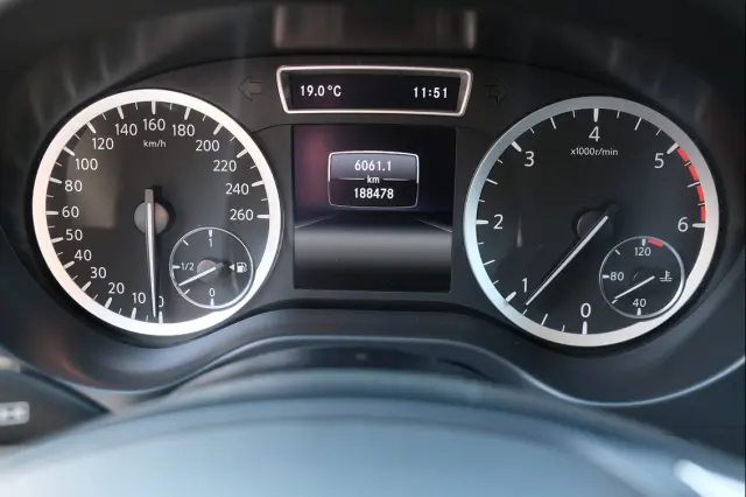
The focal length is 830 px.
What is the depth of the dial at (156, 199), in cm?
38.5
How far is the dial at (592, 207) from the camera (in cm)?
38.1
